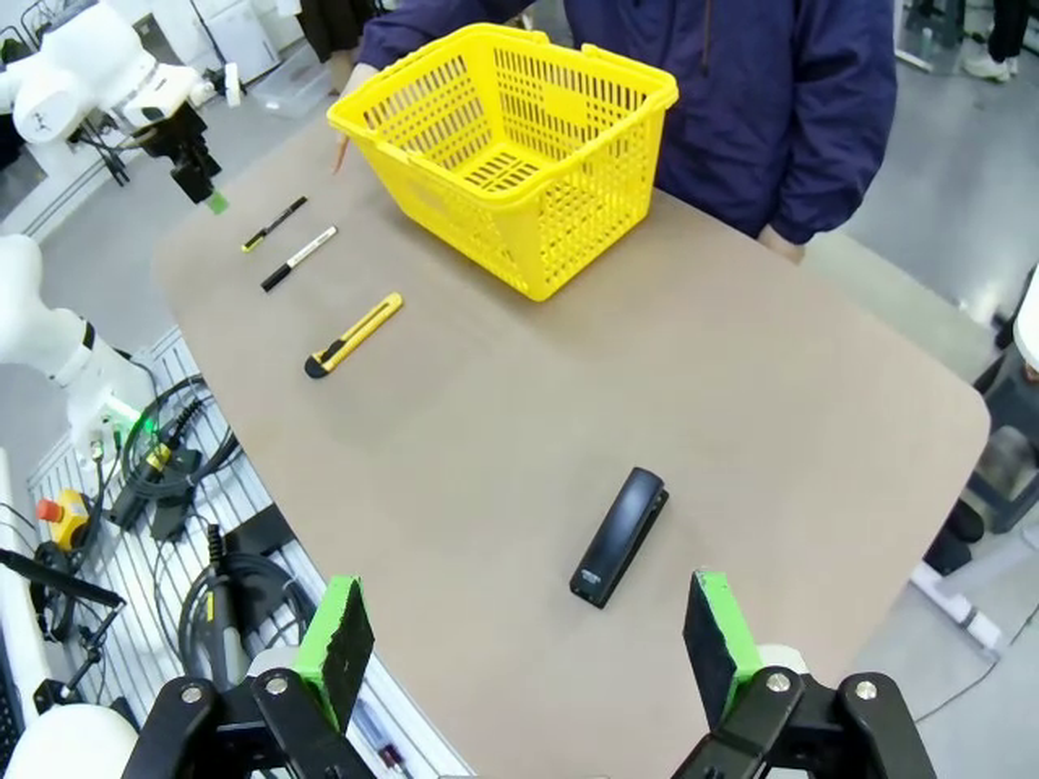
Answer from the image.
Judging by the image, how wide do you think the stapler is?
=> About 37mm
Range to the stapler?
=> About 460mm
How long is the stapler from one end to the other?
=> About 117mm
